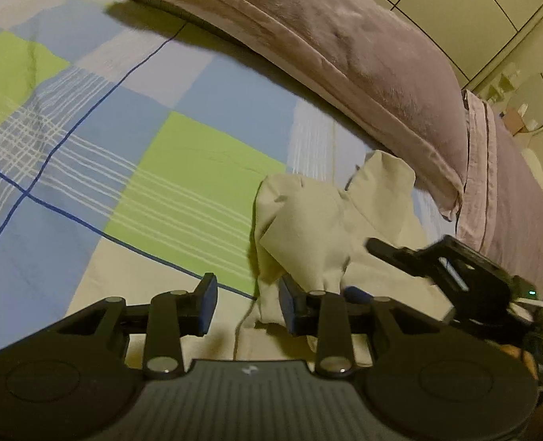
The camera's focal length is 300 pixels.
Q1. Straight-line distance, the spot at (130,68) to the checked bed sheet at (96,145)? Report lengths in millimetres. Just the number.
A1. 137

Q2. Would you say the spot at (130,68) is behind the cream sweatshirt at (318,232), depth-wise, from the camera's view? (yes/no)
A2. yes

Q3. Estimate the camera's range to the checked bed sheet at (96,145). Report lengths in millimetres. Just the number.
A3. 230

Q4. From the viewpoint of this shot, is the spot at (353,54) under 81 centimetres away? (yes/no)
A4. yes

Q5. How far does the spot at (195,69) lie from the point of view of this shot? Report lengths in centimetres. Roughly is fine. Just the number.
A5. 36

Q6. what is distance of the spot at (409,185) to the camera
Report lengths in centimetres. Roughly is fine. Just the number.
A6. 39

